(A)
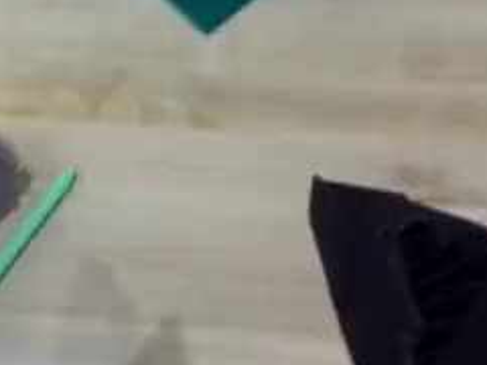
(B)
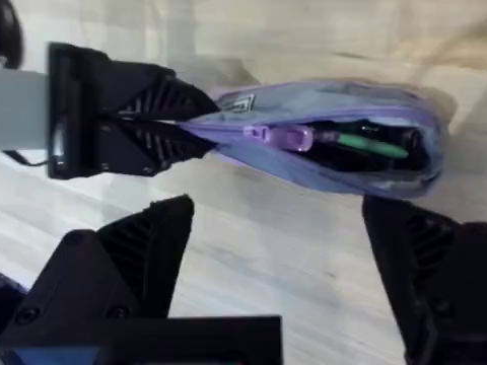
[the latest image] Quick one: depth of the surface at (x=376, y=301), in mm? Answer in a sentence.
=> Its depth is about 349 mm.
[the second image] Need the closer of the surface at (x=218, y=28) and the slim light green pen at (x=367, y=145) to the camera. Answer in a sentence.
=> The slim light green pen at (x=367, y=145) is closest.
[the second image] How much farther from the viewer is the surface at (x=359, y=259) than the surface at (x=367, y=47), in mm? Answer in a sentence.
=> The gap is 46 mm.
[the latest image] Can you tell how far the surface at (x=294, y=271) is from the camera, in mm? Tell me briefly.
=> Depth: 390 mm.
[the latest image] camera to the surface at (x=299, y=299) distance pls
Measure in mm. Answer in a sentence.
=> It's 395 mm away.
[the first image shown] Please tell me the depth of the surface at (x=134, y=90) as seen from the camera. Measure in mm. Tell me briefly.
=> 519 mm from the camera.
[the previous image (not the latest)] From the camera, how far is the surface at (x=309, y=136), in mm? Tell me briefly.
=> Somewhere near 514 mm.
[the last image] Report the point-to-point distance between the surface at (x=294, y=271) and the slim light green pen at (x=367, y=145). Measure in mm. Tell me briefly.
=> Roughly 172 mm.
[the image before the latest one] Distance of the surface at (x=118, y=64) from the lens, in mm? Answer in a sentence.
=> It's roughly 526 mm from the lens.
